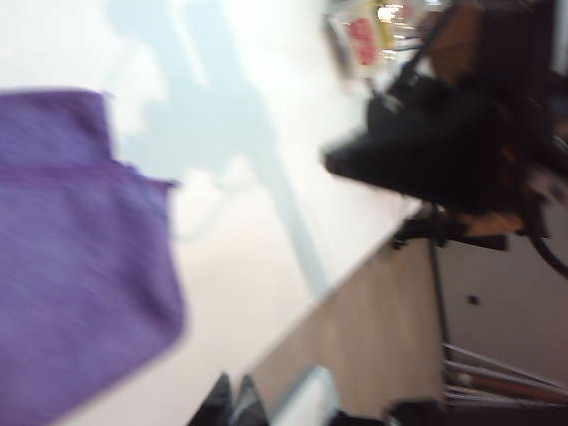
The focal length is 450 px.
| the cloth @ [50, 270] to the surface at [237, 138] dist | 0.245 m |
| closer: the cloth @ [50, 270] or the surface at [281, 203] | the cloth @ [50, 270] |
| nearer the camera, the surface at [540, 275] or the surface at [310, 135] | the surface at [310, 135] |
